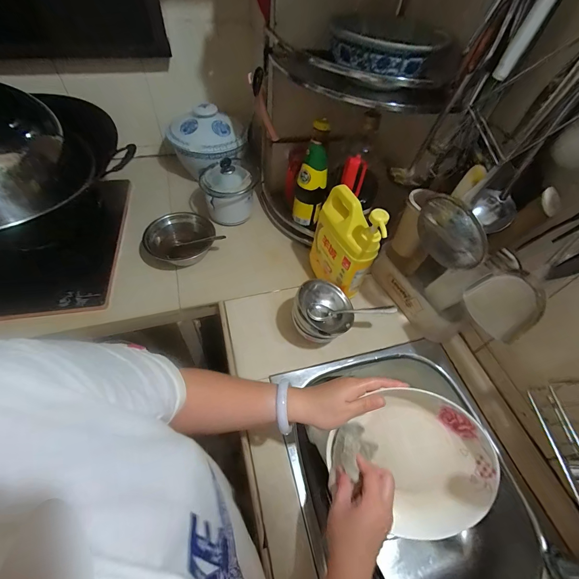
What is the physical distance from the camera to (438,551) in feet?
1.774

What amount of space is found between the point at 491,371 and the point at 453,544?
12.66 inches

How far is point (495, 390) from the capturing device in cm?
57.4

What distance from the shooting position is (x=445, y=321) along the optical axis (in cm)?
60.0

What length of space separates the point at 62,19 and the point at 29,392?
879mm

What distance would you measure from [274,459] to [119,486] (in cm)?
30.6

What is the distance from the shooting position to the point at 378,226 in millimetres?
485

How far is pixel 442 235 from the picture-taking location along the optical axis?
509 mm

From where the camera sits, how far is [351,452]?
15.16 inches

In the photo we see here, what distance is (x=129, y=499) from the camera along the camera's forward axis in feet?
0.739

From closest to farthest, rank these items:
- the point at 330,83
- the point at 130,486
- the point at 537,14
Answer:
the point at 130,486 < the point at 537,14 < the point at 330,83

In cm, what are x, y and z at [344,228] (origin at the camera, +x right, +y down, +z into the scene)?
(10.0, -11.1, 54.3)

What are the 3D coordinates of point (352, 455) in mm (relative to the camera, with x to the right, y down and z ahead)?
(81, 214, 384)

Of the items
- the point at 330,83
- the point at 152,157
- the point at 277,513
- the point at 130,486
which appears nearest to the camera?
the point at 130,486

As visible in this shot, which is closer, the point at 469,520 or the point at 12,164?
the point at 469,520

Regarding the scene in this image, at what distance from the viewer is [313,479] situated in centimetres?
54.4

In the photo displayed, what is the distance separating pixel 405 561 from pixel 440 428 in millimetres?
341

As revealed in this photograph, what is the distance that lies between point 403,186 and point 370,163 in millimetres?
92

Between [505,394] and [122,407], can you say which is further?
[505,394]

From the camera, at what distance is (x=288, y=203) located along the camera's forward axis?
88.4cm

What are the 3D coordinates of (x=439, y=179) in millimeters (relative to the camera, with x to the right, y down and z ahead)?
(279, -204, 555)

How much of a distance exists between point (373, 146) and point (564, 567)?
2.436 feet

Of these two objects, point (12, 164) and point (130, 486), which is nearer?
point (130, 486)
